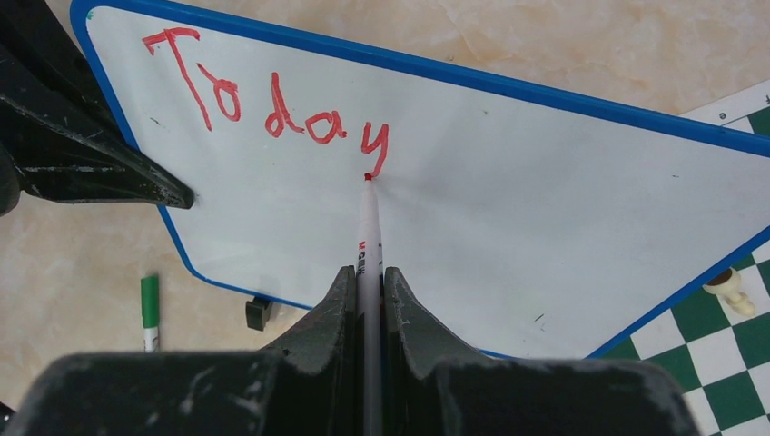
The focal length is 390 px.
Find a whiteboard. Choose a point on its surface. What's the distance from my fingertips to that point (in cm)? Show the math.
Where the fingertips would meet: pixel (374, 275), depth ≈ 14.9 cm
Whiteboard: pixel (573, 203), depth ≈ 16.9 cm
Forward = object depth − fingertip depth = 16.9 − 14.9 = 2.0 cm
Right of the fingertips ≈ 8.5 cm
Down from the fingertips ≈ -2.8 cm
Total distance = √(forward² + right² + down²) = √(2.0² + 8.5² + (-2.8)²) = 9.2 cm
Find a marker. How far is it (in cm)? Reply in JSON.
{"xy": [370, 236], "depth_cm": 15.1}
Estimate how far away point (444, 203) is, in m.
0.186
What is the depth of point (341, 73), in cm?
14.8
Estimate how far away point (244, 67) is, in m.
0.156
